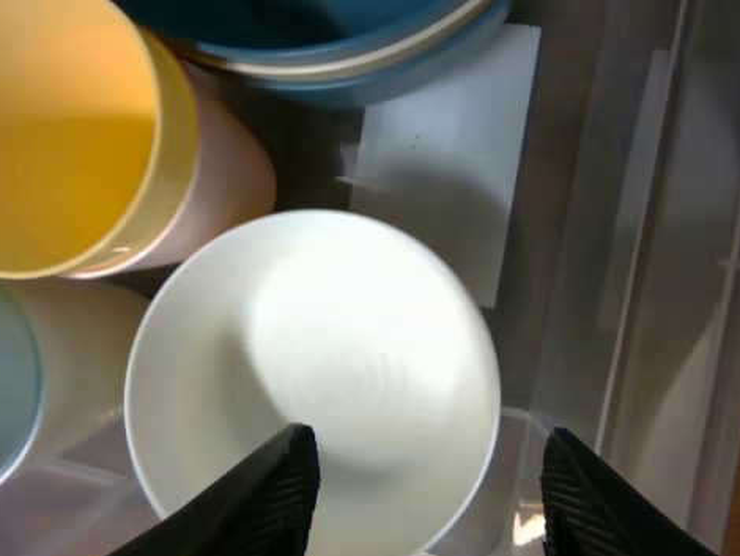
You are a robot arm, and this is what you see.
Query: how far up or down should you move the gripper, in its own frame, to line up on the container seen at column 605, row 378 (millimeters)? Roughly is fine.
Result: Down: 59 mm
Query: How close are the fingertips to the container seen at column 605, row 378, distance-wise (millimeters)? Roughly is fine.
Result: 148 mm
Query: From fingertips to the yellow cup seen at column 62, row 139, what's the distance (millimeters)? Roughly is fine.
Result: 141 mm
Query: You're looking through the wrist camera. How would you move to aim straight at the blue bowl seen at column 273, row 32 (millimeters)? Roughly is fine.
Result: Left: 63 mm, then up: 78 mm
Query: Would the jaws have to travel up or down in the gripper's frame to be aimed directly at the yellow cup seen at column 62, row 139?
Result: Up
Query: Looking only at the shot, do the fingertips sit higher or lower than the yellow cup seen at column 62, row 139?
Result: Lower
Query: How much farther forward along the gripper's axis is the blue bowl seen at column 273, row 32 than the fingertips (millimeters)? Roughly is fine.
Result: 159 mm
